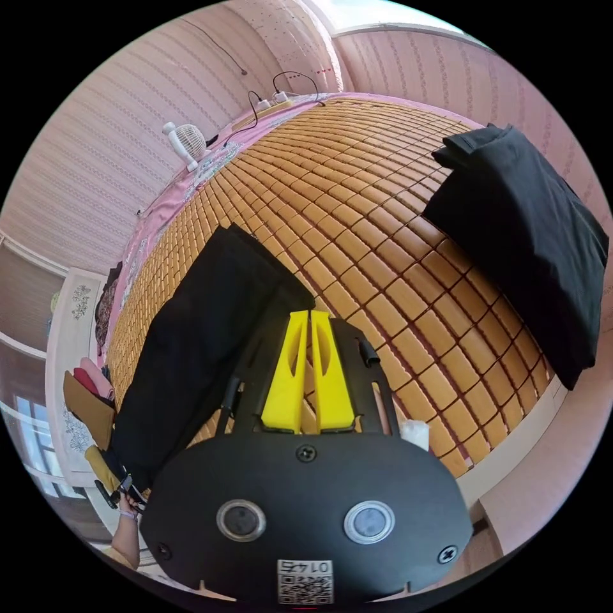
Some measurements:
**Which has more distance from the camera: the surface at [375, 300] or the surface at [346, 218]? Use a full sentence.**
Measured from the camera, the farther of the surface at [346, 218] and the surface at [375, 300] is the surface at [346, 218].

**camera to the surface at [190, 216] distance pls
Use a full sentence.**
The distance between the camera and the surface at [190, 216] comes out to 41 centimeters.

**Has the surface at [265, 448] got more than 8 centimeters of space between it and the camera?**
no

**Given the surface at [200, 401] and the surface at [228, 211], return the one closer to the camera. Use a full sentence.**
For the surface at [200, 401] versus the surface at [228, 211], closer to the camera is the surface at [200, 401].

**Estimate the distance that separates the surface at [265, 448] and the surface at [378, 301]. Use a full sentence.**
The distance of the surface at [265, 448] from the surface at [378, 301] is about 15 centimeters.

